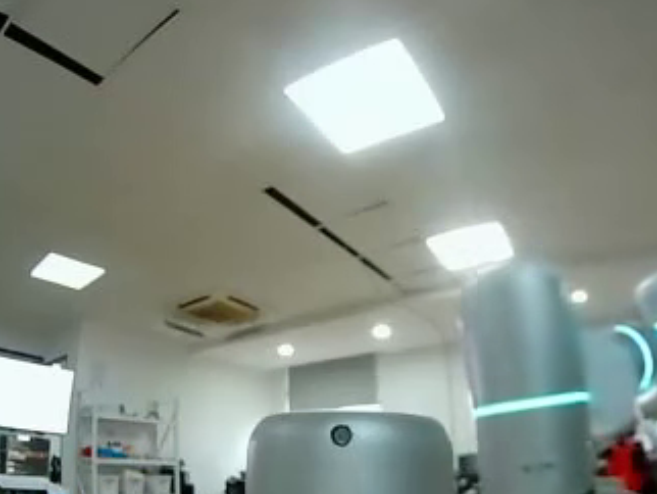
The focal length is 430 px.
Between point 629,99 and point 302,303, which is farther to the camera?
point 302,303

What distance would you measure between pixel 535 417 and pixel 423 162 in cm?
244.7

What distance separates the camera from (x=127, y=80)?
1.875 meters

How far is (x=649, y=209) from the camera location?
2.737 meters

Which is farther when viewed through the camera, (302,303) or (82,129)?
(302,303)

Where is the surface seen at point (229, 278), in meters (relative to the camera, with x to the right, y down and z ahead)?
(-0.898, 0.265, 3.871)

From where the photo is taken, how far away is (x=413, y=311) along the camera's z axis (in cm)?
457.2

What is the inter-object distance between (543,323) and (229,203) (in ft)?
8.991

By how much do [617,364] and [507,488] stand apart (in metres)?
0.165

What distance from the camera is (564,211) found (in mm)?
2940

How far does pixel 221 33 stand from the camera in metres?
1.734

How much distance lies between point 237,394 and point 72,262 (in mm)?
3111

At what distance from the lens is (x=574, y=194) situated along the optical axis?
2738 millimetres

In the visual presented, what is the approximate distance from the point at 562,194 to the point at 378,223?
1366mm

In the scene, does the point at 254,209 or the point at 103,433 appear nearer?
the point at 254,209

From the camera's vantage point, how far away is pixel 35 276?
3.383 m

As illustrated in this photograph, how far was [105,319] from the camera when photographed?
447.1 centimetres

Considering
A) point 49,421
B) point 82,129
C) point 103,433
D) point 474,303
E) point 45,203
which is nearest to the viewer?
point 474,303

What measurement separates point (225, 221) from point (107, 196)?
0.877 m

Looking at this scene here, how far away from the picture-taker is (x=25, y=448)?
1.639m

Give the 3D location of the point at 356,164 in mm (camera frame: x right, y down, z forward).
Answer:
(160, -508, 2604)

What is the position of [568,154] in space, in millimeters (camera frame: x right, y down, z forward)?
(1461, -667, 2394)

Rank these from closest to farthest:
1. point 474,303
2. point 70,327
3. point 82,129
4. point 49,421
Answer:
point 474,303
point 49,421
point 82,129
point 70,327
